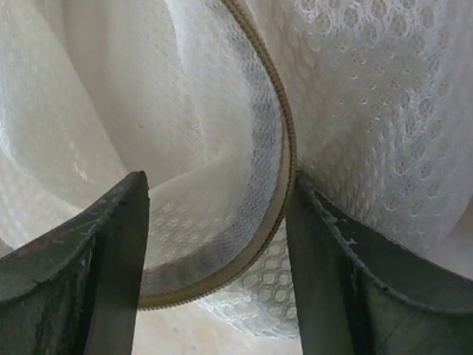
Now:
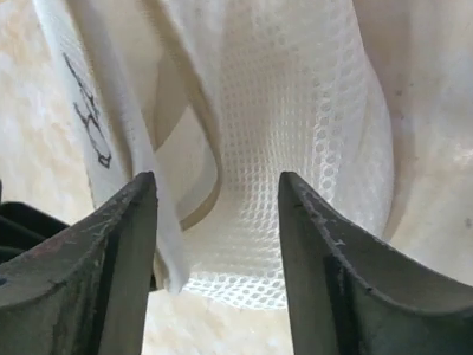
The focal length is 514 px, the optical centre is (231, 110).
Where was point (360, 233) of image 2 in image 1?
on the gripper
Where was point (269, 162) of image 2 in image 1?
hidden
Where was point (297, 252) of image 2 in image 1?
on the gripper
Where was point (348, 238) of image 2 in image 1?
on the gripper
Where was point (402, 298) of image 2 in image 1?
on the gripper
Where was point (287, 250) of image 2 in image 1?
on the gripper
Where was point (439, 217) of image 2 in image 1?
out of view
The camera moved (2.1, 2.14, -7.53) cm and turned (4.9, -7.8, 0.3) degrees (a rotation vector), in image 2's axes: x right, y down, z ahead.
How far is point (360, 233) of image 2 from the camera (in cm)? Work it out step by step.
Same point in image 1: it moves with the camera, so can't triangulate
Estimated depth ≈ 9.6 cm
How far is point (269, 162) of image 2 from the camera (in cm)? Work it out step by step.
Same point in image 1: hidden, so can't triangulate
Estimated depth ≈ 16.8 cm
